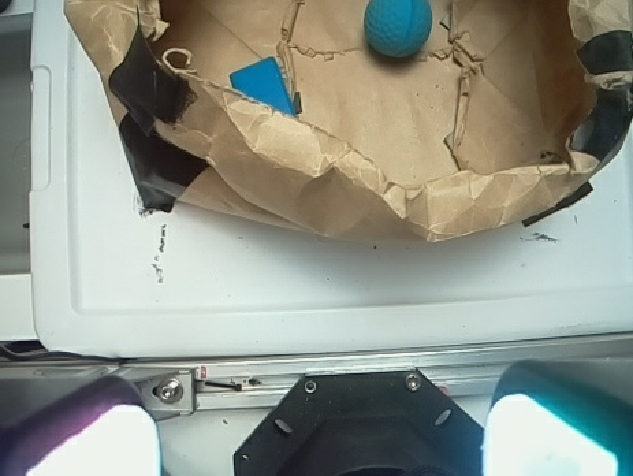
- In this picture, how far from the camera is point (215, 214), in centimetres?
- 28.2 centimetres
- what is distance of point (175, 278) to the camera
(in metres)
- 0.281 metres
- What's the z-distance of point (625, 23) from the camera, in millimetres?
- 184 millimetres
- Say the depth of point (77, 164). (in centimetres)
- 28.4 centimetres
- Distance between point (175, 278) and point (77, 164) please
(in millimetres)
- 98 millimetres
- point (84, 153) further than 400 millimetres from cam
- nope
